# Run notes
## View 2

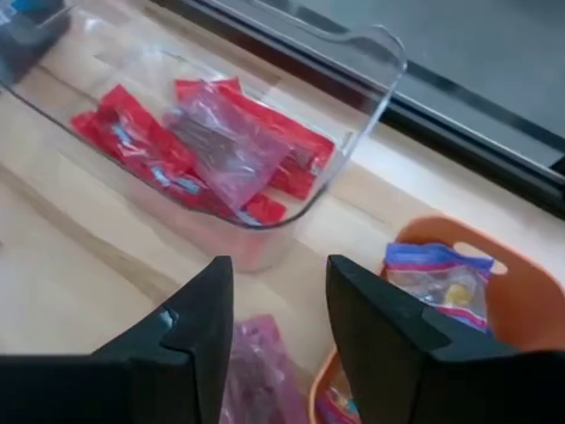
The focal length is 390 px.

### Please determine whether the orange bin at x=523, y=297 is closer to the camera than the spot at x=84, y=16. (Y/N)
Y

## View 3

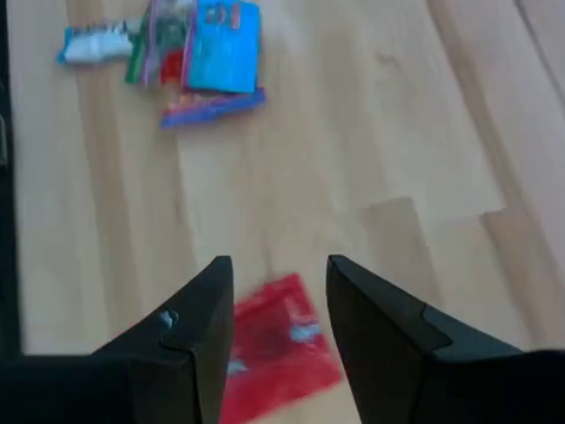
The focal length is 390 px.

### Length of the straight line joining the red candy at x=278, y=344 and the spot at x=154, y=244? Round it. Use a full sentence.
A straight line from the red candy at x=278, y=344 to the spot at x=154, y=244 would be 4 inches long.

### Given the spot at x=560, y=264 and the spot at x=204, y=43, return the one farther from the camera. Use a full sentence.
Comparing the spot at x=204, y=43 and the spot at x=560, y=264, the more distant object is the spot at x=204, y=43.

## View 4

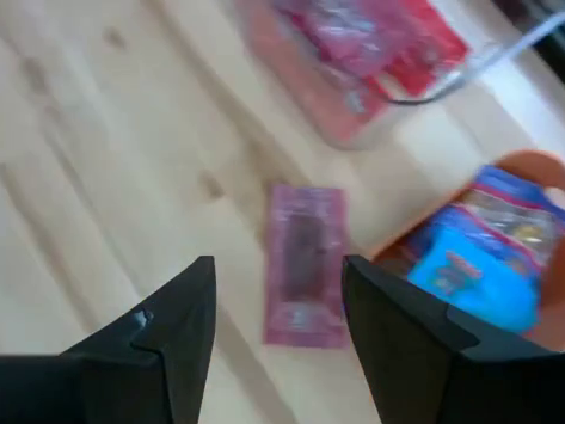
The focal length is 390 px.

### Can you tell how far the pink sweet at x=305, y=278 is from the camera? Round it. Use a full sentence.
The range from the camera to the pink sweet at x=305, y=278 is 11 inches.

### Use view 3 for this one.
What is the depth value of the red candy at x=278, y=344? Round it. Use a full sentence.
The red candy at x=278, y=344 sits 9 inches from the camera.

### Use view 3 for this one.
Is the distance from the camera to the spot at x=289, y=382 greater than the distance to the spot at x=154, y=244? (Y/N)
N

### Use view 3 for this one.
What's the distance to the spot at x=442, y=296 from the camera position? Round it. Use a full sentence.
The estimated depth of the spot at x=442, y=296 from the camera is 8 inches.

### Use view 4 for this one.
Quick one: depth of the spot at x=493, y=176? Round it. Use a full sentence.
The z-distance from the camera to the spot at x=493, y=176 is 10 inches.

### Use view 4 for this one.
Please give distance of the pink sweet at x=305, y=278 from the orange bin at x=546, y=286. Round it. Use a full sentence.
The Euclidean distance from the pink sweet at x=305, y=278 to the orange bin at x=546, y=286 measures 6 inches.

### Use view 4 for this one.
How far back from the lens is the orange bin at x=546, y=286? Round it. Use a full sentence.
Relative to the camera, the orange bin at x=546, y=286 sits at a depth of 11 inches.

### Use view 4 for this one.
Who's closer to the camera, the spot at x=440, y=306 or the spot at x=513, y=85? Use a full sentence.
Between the spot at x=440, y=306 and the spot at x=513, y=85, the one that comes first in depth is the spot at x=440, y=306.

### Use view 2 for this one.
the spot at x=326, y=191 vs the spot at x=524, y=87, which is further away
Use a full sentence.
Ranking the spot at x=326, y=191 and the spot at x=524, y=87 by depth, the farther comes out as the spot at x=524, y=87.

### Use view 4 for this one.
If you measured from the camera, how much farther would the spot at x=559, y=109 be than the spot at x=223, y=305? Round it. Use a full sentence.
Subtracting the depth of the spot at x=223, y=305 from that of the spot at x=559, y=109 gives 2 inches.

